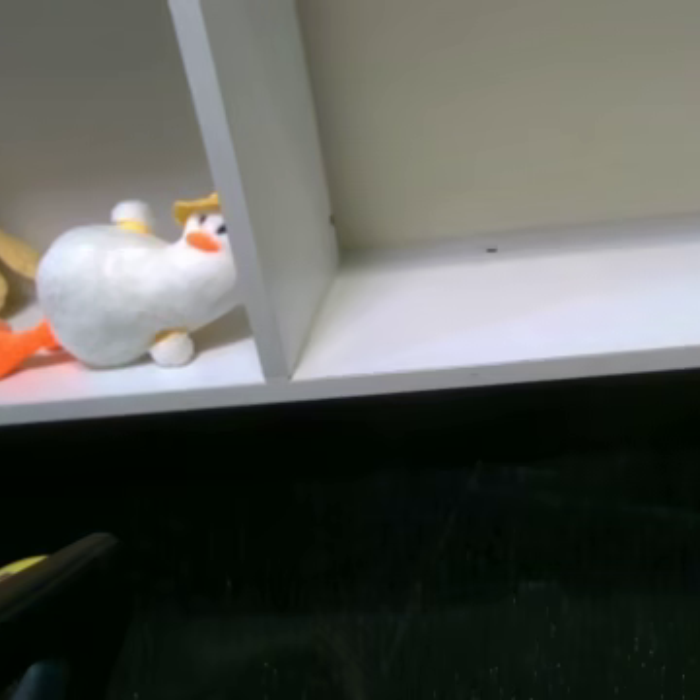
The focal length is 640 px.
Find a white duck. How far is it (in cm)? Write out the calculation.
Position in the image: (135, 290)
Edge pixels: (90, 227), (102, 366)
Size in the image = √((102 - 90)² + (366 - 227)²) = 140 px
True size ≈ 7.3 cm
Depth = focal length × true size / size in the image = 640 × 7.3 / 140 = 33.4 cm
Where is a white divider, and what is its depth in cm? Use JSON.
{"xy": [238, 35], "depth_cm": 27.9}
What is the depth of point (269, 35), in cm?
32.8
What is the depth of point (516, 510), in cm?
34.5
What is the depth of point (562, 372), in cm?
30.6
